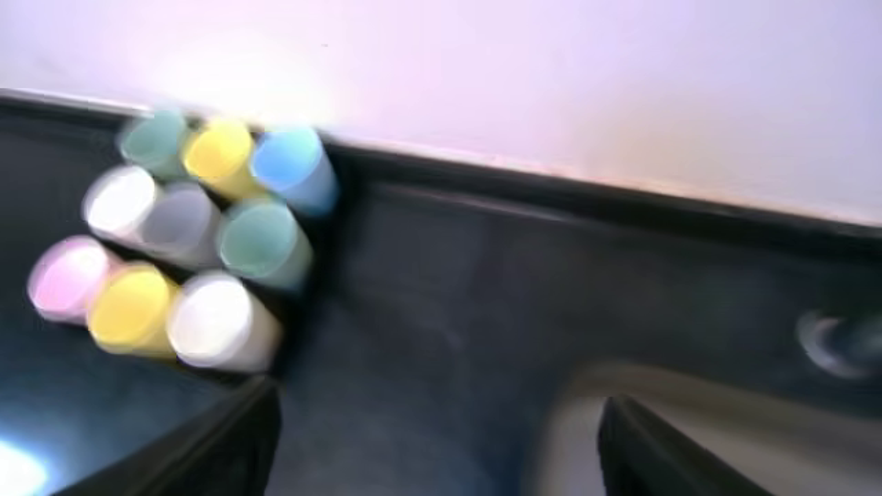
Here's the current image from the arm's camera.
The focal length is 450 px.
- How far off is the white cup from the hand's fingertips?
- 34.8 centimeters
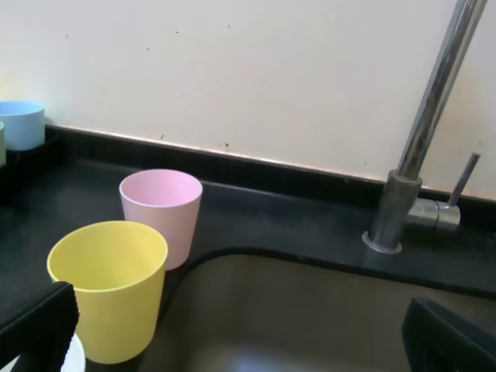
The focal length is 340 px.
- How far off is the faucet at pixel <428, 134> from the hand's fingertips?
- 33.9 centimeters
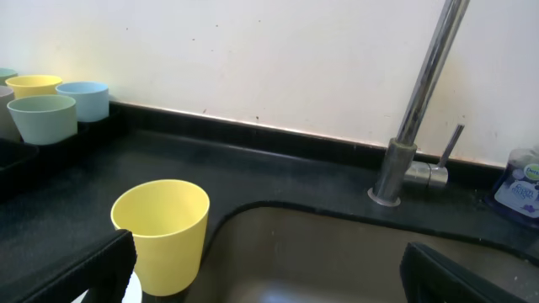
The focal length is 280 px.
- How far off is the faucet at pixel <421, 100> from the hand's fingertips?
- 33.8 centimeters
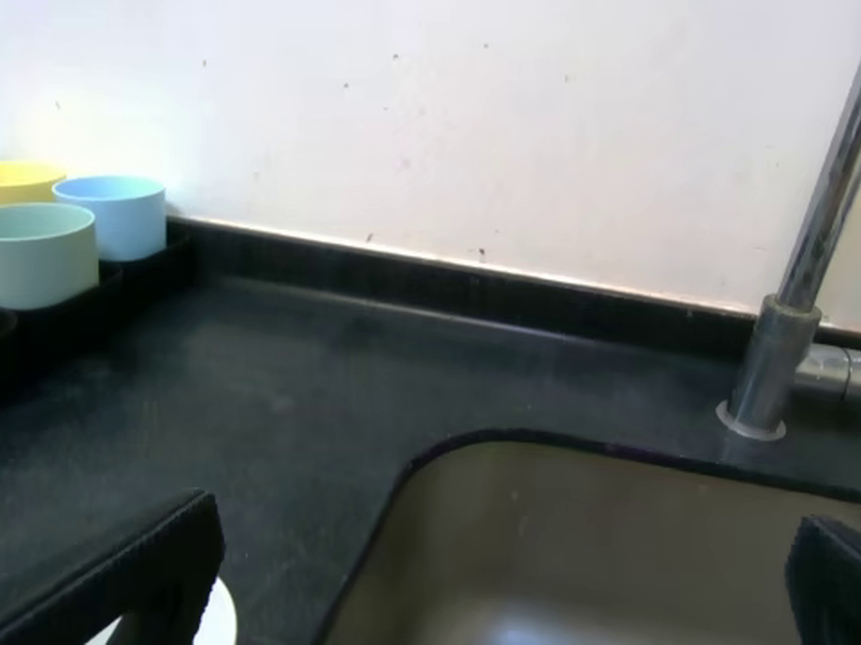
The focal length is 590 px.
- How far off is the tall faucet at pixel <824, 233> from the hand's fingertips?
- 33.7 centimeters
